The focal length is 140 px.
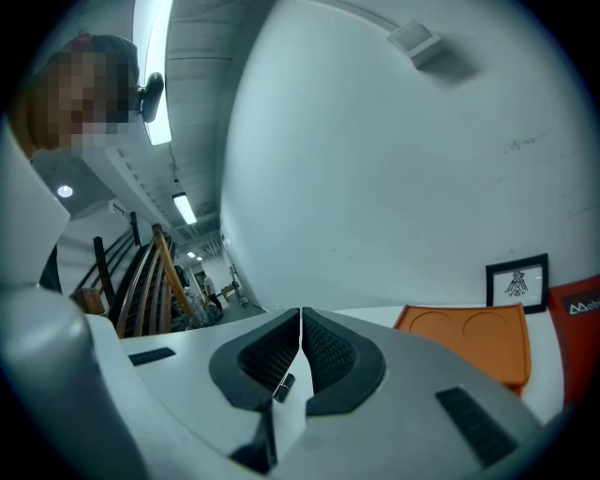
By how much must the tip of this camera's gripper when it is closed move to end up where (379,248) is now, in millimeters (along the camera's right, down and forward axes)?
(238, -26, 273)

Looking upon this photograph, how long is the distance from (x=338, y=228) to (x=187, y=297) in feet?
10.823

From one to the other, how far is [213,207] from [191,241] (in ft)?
4.101

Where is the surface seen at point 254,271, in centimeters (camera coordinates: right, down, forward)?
(-59.9, 42.6, 181.7)

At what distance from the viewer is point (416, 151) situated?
0.721 ft

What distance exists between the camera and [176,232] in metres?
2.696

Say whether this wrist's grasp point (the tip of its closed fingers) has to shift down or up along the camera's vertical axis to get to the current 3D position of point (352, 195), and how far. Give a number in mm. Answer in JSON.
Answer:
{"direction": "up", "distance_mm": 182}

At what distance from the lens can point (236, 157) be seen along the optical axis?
1.002m

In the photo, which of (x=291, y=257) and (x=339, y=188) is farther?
(x=291, y=257)

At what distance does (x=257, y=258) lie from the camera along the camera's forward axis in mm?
1456

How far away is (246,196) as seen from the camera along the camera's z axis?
109.7 cm

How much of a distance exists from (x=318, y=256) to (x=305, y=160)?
15.65 inches

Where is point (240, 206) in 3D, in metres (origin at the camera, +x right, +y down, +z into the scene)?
(-0.584, -0.325, 1.325)

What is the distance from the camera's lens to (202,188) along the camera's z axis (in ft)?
7.181

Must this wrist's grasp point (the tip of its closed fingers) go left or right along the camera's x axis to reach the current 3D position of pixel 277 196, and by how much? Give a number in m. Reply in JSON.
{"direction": "left", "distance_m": 0.105}

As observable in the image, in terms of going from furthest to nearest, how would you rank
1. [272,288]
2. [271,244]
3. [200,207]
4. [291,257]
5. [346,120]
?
[200,207], [272,288], [271,244], [291,257], [346,120]

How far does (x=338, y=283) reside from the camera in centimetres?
57.4

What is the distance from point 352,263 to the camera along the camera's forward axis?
479mm

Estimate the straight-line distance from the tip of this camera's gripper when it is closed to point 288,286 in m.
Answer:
0.993

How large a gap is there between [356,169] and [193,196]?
9.629 ft

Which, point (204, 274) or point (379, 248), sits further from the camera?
point (204, 274)

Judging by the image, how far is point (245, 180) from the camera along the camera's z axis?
100.3cm

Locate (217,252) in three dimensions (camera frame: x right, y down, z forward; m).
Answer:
(-2.291, 0.366, 3.609)

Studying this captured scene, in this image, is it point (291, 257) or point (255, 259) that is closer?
point (291, 257)

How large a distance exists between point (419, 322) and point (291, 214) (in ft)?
2.036

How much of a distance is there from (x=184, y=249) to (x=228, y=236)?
1.758 metres

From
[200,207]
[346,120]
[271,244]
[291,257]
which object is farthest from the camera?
[200,207]
